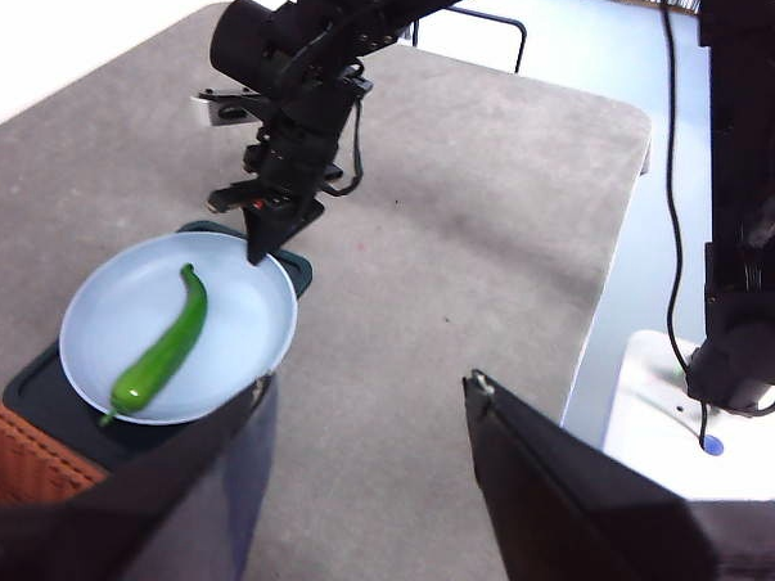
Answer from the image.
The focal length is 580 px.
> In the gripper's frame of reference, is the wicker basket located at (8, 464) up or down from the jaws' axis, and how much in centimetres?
21.1 down
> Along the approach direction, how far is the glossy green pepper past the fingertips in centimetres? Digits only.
32.9
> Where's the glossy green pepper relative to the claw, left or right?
left
